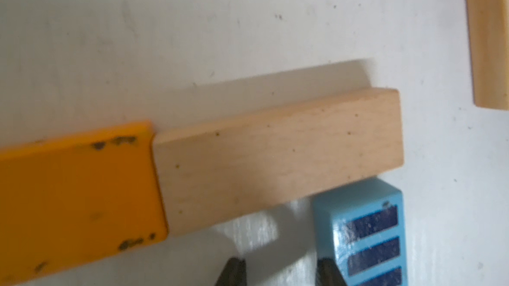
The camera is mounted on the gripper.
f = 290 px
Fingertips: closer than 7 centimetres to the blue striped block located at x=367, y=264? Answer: yes
